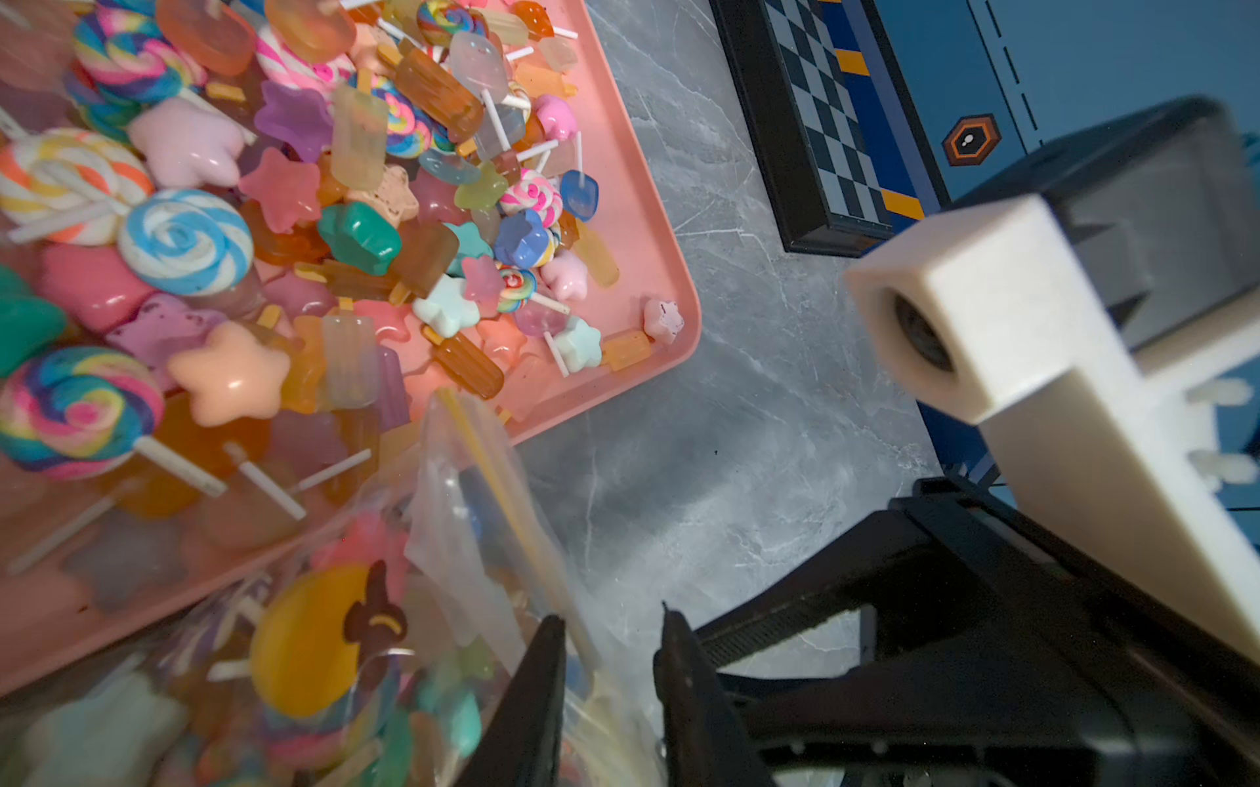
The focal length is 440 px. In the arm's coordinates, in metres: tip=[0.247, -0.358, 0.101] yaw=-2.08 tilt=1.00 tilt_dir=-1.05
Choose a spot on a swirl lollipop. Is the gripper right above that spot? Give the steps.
Swirl lollipop: pixel (186, 244)
Spot straight below the gripper: (473, 605)
Offset right in the image ~ -0.094 m
Offset up in the image ~ 0.087 m
Image right, in the arm's axes = (cos(yaw), sin(yaw)) = (cos(-2.08), sin(-2.08)) = (-0.487, -0.873)
Image up, in the arm's axes = (-sin(yaw), cos(yaw)) = (0.873, -0.487)
Move = offset right * image right + offset up * image up = -0.094 * (-0.487, -0.873) + 0.087 * (0.873, -0.487) = (0.122, 0.040) m
Goal = tip + move = (0.247, -0.358) + (0.122, 0.040) = (0.369, -0.318) m
Distance to move = sqrt(0.122**2 + 0.040**2) = 0.128 m
Lined up (within 0.02 m)? 0.128 >= 0.02, so no
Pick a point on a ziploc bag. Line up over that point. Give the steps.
Ziploc bag: pixel (335, 673)
Spot straight below the gripper: (473, 605)
Offset right in the image ~ -0.047 m
Offset up in the image ~ -0.007 m
Image right, in the arm's axes = (cos(yaw), sin(yaw)) = (cos(-2.08), sin(-2.08)) = (-0.487, -0.873)
Image up, in the arm's axes = (-sin(yaw), cos(yaw)) = (0.873, -0.487)
Move = offset right * image right + offset up * image up = -0.047 * (-0.487, -0.873) + (-0.007) * (0.873, -0.487) = (0.017, 0.044) m
Goal = tip + move = (0.247, -0.358) + (0.017, 0.044) = (0.264, -0.314) m
Distance to move = sqrt(0.017**2 + 0.044**2) = 0.047 m
Lined up before the move (within 0.02 m)? 0.047 >= 0.02, so no
